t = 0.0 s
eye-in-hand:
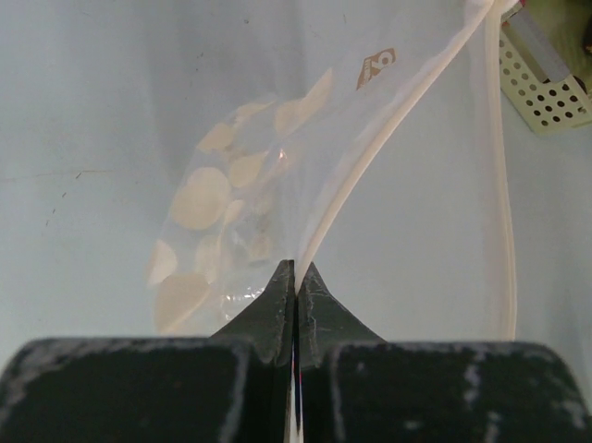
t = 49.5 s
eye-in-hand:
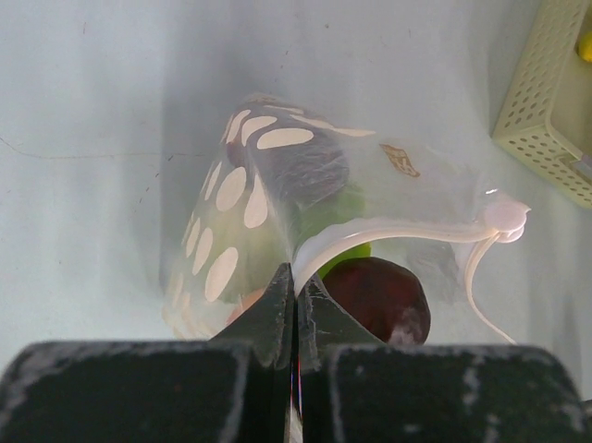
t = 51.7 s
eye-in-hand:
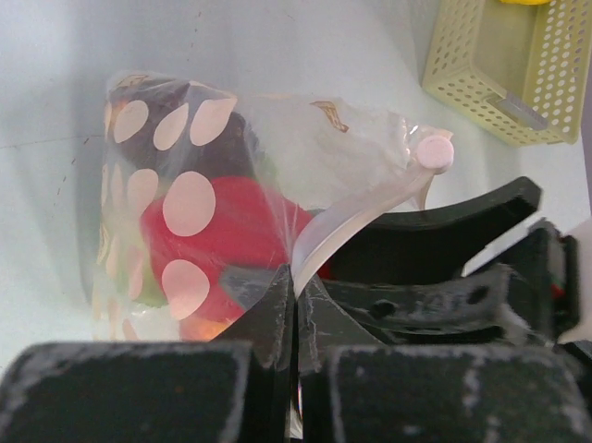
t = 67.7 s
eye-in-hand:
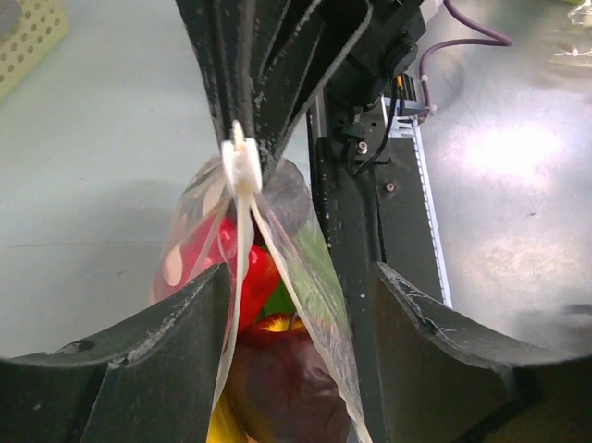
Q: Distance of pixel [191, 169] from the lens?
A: 0.417 m
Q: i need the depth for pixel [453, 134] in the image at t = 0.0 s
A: 0.437 m
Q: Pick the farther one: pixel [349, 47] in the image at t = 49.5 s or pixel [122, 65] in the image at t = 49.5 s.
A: Pixel [349, 47] in the image at t = 49.5 s
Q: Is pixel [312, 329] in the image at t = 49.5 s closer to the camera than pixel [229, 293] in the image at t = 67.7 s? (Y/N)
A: Y
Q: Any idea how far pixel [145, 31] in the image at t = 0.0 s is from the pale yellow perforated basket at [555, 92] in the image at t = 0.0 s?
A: 0.416 m
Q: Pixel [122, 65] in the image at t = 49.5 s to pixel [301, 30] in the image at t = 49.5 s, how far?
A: 0.179 m
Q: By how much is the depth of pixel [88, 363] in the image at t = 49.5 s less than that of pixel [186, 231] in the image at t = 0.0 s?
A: 0.322 m
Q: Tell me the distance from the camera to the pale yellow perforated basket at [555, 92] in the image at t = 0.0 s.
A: 0.413 m
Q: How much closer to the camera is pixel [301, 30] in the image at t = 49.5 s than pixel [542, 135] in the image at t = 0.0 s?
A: 0.062 m
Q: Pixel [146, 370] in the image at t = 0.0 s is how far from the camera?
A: 0.033 m
